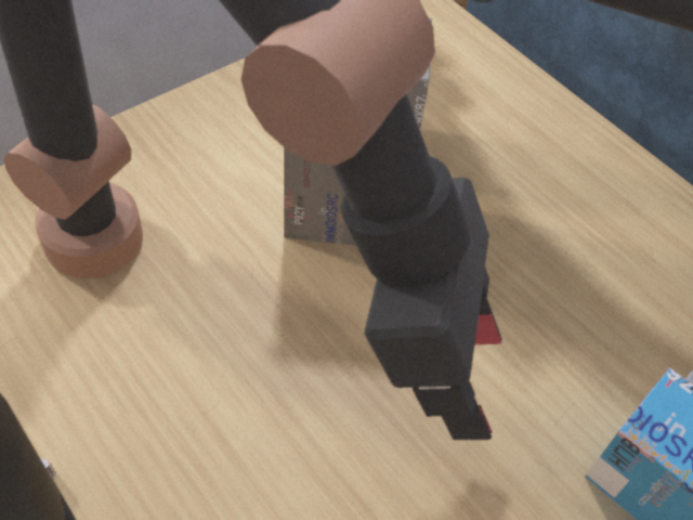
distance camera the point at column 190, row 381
The depth is 59.2 cm.
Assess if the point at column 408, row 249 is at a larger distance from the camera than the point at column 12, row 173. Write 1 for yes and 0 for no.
0
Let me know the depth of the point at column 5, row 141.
Close to 92.9 cm.
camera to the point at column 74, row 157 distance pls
The camera is 55.4 cm from the point at column 74, row 157.
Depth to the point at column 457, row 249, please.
Roughly 39.5 cm from the viewpoint.
